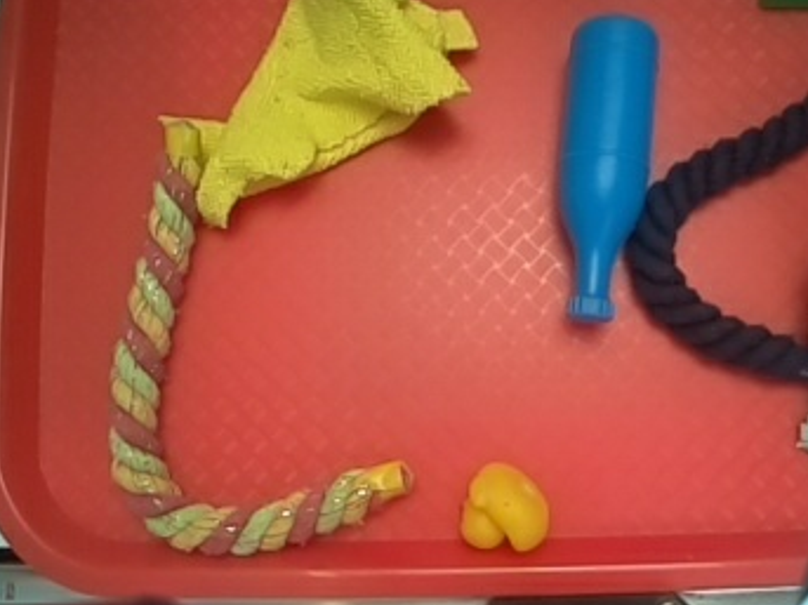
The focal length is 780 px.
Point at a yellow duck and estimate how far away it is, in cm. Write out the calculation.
Pixel: (502, 509)
Opposite edges: (463, 504), (548, 510)
Size in pixels = √((548 − 463)² + (510 − 504)²) = 85 px
Real size ≈ 2.9 cm
Distance = focal length × real size ÷ size in pixels = 780 × 2.9 ÷ 85 = 26.6 cm
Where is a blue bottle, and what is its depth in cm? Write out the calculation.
Pixel: (604, 137)
Opposite edges: (562, 164), (648, 173)
Size in pixels = √((648 − 562)² + (173 − 164)²) = 86 px
Real size ≈ 3.0 cm
Distance = focal length × real size ÷ size in pixels = 780 × 3.0 ÷ 86 = 27.2 cm
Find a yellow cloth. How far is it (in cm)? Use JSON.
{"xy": [333, 69], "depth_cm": 27.1}
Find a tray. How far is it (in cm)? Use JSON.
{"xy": [444, 340], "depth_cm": 27.8}
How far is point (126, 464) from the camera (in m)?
0.266
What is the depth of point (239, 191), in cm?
27.3
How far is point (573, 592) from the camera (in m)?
0.258
